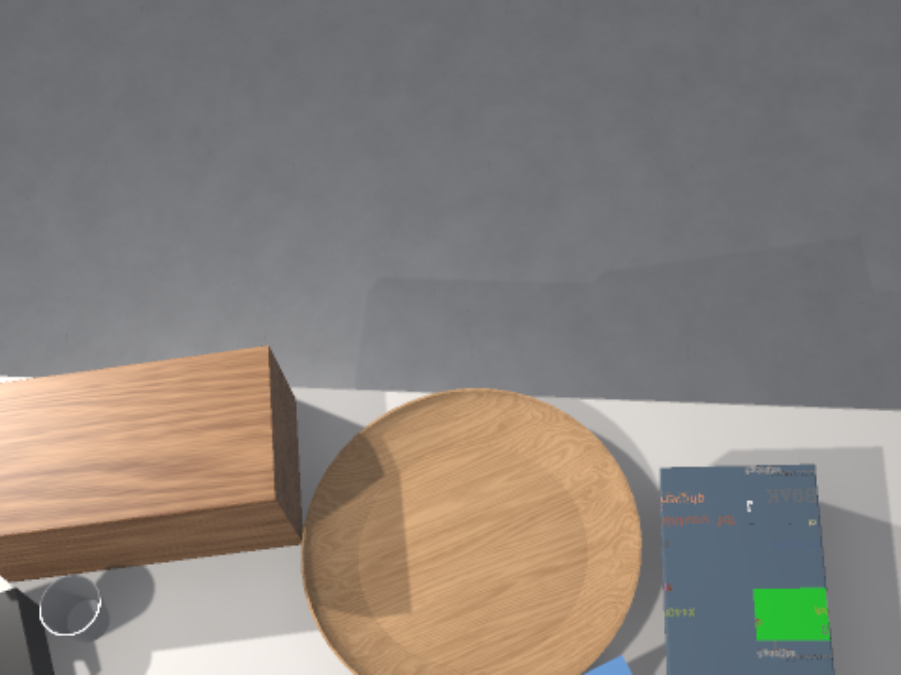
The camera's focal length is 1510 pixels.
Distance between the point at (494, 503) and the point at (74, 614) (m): 0.325
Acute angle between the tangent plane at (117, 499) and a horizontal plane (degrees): 0
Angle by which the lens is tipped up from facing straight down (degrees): 27
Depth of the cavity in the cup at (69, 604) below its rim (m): 0.039
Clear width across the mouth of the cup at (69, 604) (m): 0.044
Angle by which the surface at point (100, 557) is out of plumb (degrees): 0
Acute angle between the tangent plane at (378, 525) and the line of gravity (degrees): 90
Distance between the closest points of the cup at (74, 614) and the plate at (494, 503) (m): 0.145
